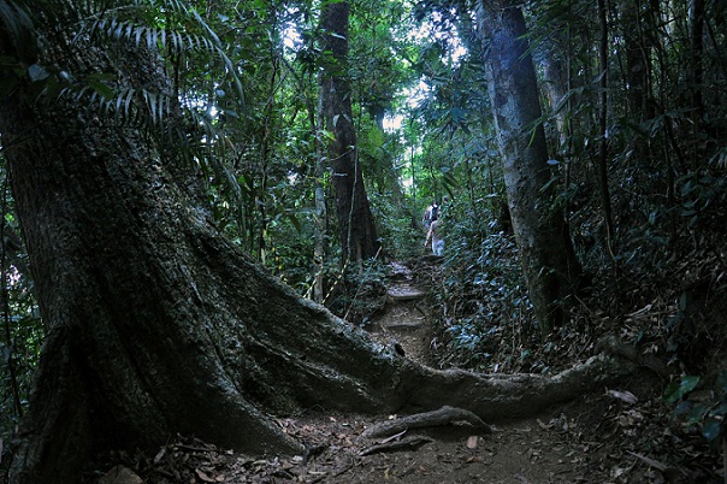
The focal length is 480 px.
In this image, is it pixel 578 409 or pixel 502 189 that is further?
pixel 502 189

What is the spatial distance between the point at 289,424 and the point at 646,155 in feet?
11.4

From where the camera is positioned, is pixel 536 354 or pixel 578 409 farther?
pixel 536 354

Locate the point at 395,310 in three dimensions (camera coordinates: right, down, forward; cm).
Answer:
(55, 117, 834)

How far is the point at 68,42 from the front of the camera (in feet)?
9.84

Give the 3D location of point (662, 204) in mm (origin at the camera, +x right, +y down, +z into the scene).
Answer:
(2293, -291, 3717)

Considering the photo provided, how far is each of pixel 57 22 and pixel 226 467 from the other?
8.68 feet

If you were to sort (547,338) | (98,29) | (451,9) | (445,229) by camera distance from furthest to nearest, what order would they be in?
1. (445,229)
2. (451,9)
3. (547,338)
4. (98,29)

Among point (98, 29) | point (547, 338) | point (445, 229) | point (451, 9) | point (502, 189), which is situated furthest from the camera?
point (445, 229)

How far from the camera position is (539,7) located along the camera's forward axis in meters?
4.90

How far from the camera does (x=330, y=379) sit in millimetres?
3525

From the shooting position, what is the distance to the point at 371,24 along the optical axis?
35.7 ft

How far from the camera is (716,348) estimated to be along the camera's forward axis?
2.75 meters

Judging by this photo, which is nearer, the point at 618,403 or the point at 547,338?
the point at 618,403

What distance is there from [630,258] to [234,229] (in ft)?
15.1

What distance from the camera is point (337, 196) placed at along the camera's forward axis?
952cm

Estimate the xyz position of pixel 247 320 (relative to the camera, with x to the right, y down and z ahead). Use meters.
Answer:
(-0.83, 0.57, 3.48)

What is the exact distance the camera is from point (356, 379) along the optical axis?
3594 millimetres

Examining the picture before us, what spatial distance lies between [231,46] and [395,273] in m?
5.98

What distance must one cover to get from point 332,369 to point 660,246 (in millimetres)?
2596

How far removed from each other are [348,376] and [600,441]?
1.71 meters

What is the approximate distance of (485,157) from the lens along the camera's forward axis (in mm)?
7988

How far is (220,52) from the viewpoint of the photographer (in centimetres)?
312
